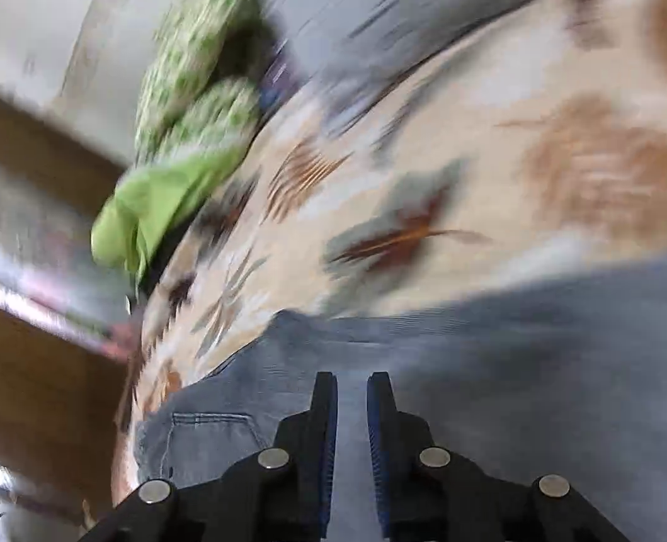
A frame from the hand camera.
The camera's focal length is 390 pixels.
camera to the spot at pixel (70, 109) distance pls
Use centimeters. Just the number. 98.0
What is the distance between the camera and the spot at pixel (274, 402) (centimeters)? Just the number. 26.8
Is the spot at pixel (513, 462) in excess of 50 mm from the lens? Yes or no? Yes.
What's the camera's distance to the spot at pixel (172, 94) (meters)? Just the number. 0.558
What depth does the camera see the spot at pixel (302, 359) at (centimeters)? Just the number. 26.7
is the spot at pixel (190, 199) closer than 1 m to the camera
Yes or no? Yes.
